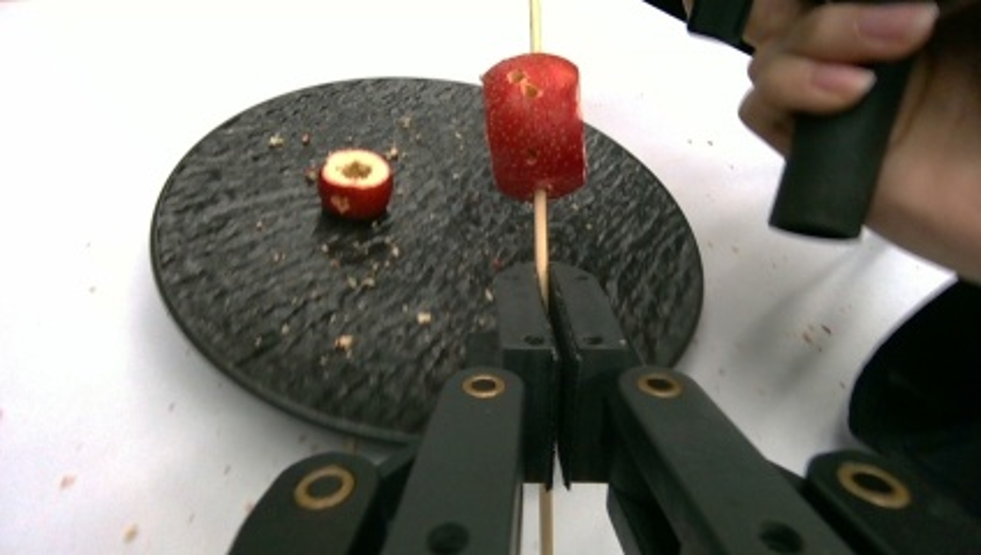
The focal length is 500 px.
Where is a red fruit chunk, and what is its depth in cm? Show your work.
Position in the image: (535, 132)
Opposite edges: (528, 54), (540, 187)
Apparent size = √((540 − 528)² + (187 − 54)²) = 134 px
Physical size ≈ 2.3 cm
Distance = focal length × physical size ÷ apparent size = 500 × 2.3 ÷ 134 = 8.6 cm
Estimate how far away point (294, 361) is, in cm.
14.6
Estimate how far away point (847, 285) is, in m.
0.246
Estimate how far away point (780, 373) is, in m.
0.199
